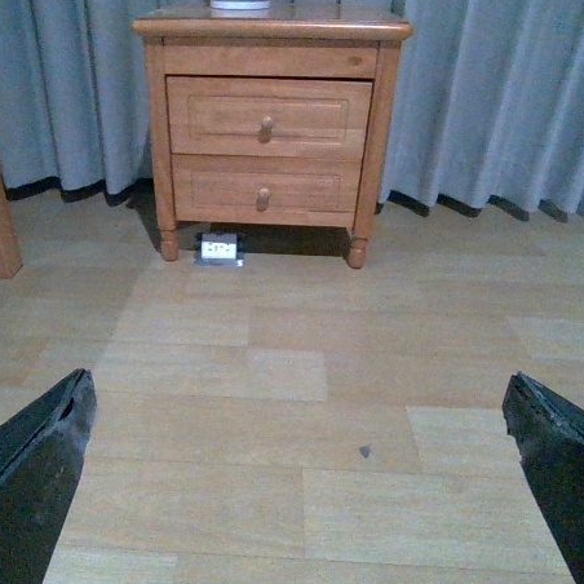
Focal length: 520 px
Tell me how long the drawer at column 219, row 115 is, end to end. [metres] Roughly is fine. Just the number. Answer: 0.36
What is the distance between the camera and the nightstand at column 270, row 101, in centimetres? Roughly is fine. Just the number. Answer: 94
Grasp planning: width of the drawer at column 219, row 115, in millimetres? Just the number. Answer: 137
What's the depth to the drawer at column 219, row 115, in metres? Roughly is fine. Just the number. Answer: 0.96
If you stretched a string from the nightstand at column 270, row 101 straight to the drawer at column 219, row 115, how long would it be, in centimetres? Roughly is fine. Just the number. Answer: 10
